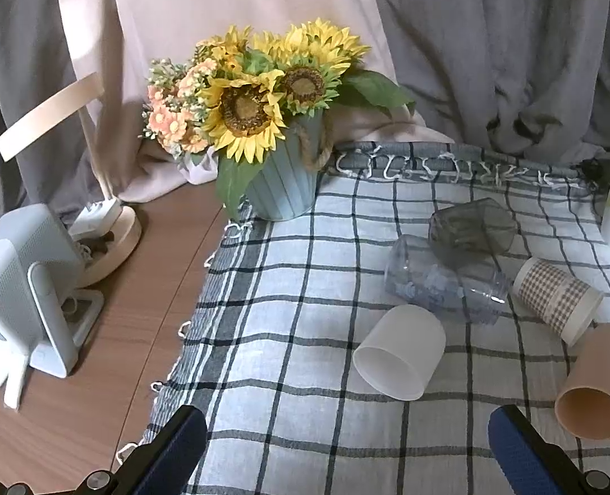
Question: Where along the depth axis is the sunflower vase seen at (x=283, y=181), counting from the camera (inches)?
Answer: 17.7 in.

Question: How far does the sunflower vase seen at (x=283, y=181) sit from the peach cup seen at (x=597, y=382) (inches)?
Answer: Approximately 16.4 in.

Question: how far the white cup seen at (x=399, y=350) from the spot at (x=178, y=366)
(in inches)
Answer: Around 9.4 in.

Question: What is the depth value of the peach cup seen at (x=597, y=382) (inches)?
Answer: Estimated at 7.3 in.

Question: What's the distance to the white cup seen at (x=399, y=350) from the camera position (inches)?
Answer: Roughly 9.8 in.

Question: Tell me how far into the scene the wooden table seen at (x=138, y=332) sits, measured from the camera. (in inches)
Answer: About 15.5 in.

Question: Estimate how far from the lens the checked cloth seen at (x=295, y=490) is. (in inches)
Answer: 9.1 in or so.

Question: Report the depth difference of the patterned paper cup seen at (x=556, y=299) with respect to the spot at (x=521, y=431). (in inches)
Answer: Around 8.0 in deeper.

